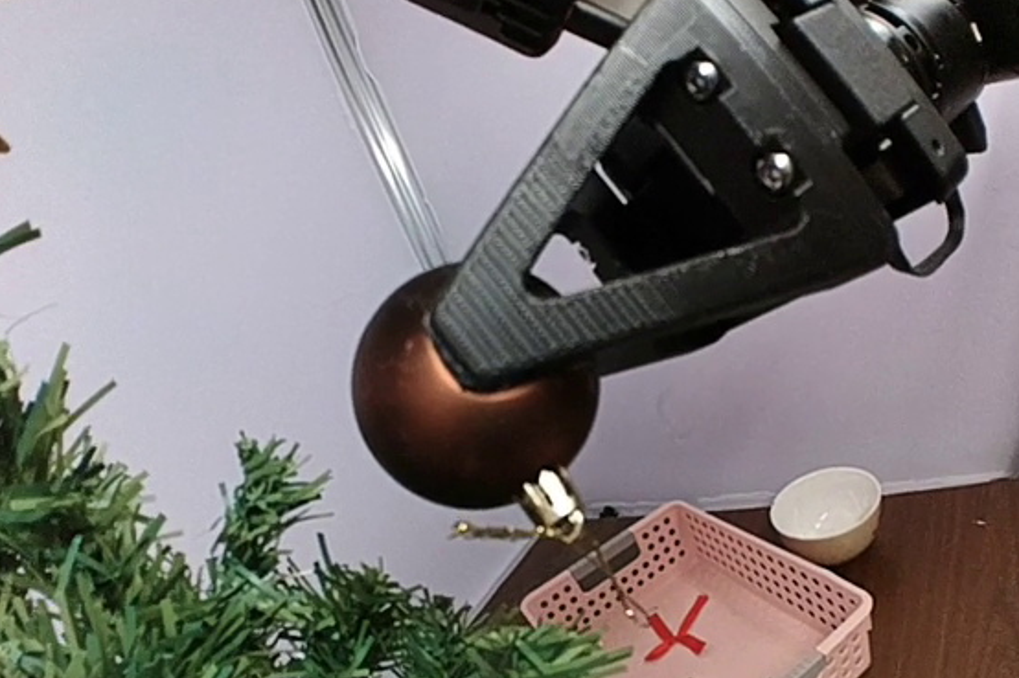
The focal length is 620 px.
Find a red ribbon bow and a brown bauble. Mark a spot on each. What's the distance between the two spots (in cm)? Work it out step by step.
Red ribbon bow: pixel (670, 638), depth ≈ 58.5 cm
Brown bauble: pixel (457, 445), depth ≈ 9.9 cm
Gap across the image ≈ 26.2 cm
Depth gap = 58.5 - 9.9 = 48.6 cm
Distance = sqrt(gap across the image^2 + depth gap^2) = sqrt(26.2^2 + 48.6^2) = 55.2 cm
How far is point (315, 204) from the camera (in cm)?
70.8
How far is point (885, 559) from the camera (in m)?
0.555
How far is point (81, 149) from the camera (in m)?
0.460
